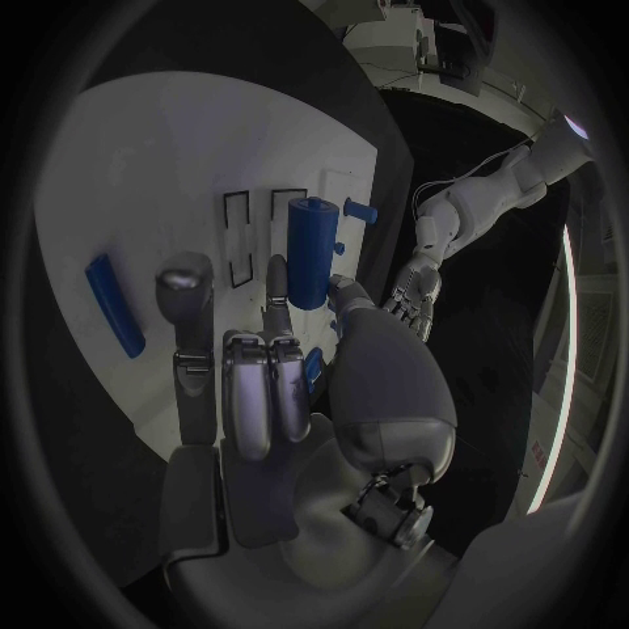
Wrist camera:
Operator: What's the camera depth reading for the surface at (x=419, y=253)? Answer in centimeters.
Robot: 31.4 cm
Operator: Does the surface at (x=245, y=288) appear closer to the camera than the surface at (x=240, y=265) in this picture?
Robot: No
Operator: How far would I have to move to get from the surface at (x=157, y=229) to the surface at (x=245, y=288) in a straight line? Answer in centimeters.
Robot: 8.3 cm
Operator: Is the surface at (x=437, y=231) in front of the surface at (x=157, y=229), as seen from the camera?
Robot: No
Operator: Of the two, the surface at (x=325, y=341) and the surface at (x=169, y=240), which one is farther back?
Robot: The surface at (x=325, y=341)
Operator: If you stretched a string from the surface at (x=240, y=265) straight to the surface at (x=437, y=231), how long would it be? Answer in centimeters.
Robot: 36.3 cm
